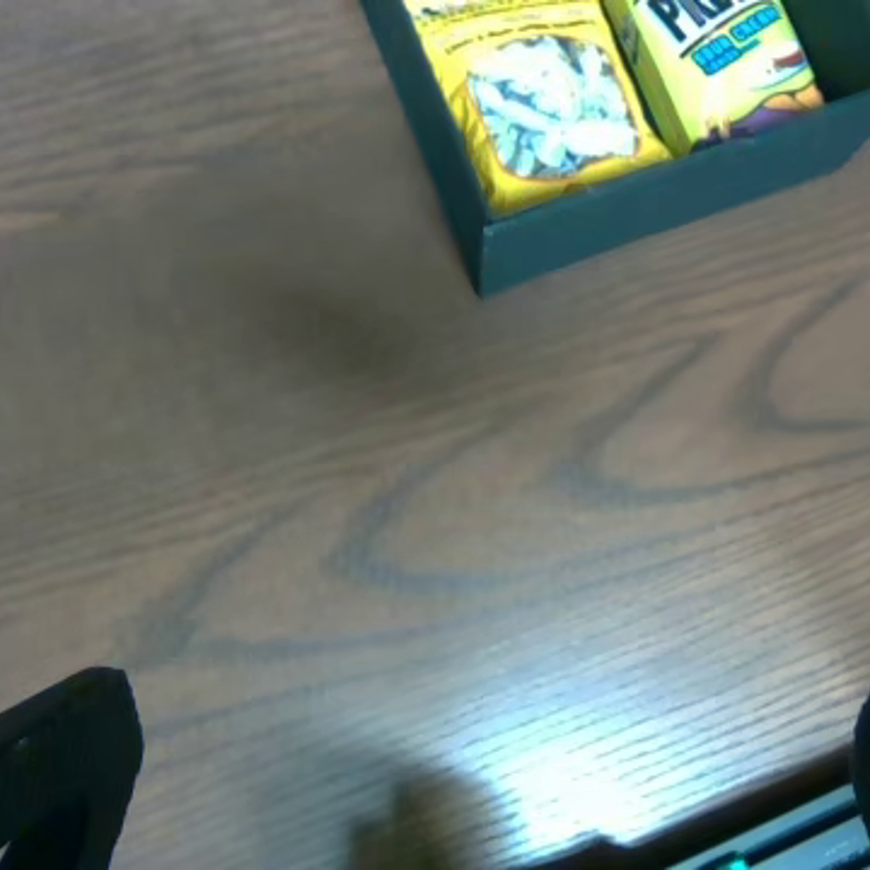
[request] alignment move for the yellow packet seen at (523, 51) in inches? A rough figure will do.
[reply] 1 in right and 3 in up in the tool frame.
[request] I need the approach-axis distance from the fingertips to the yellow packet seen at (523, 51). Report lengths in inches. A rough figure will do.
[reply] 14 in along the approach axis.
